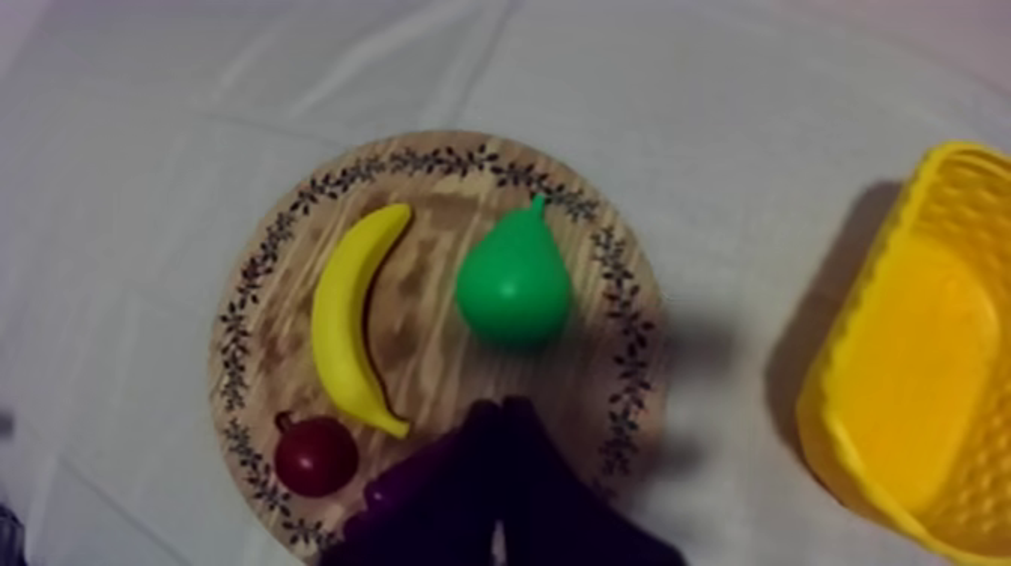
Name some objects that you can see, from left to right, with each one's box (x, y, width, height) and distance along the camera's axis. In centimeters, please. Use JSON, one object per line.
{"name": "round wooden plate", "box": [209, 132, 456, 431], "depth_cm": 33.2}
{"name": "red toy cherry", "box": [274, 412, 84, 85], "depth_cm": 31.0}
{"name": "yellow toy banana", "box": [311, 203, 100, 235], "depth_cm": 33.0}
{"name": "green toy pear", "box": [456, 194, 116, 155], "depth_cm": 31.1}
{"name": "yellow plastic basket", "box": [797, 143, 214, 421], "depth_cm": 31.5}

